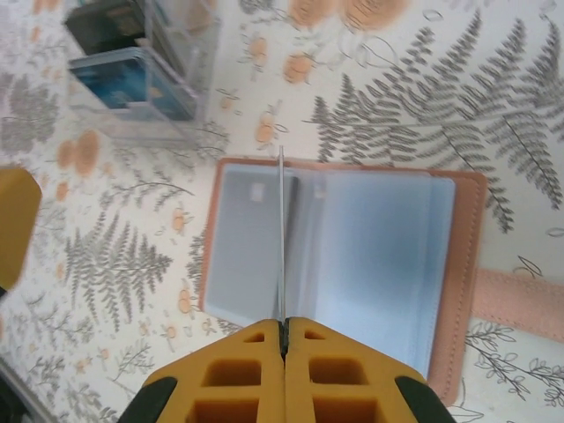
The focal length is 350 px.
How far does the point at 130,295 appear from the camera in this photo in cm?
28.2

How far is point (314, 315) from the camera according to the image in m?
0.186

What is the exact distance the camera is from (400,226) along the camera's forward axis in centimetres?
16.6

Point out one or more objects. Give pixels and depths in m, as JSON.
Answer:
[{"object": "tan card holder", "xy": [369, 255], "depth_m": 0.172}]

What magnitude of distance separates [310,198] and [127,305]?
0.623 ft

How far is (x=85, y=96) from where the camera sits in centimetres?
34.7

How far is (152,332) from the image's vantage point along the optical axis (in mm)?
264

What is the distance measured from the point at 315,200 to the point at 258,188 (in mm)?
36

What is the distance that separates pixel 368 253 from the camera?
0.173 m

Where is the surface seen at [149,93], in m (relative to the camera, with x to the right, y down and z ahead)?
(-0.083, -0.073, 0.215)

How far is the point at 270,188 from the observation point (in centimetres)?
20.2

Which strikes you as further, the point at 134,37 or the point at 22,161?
the point at 22,161

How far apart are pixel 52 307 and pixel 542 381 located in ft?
1.314

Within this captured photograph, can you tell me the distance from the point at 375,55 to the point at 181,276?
19.2cm

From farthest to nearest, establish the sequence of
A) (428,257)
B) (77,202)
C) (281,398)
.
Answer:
(77,202) > (428,257) > (281,398)

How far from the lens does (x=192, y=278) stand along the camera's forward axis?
24.6 centimetres

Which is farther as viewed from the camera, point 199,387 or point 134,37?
point 134,37

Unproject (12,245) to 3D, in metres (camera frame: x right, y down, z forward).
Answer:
(-0.092, 0.012, 0.117)
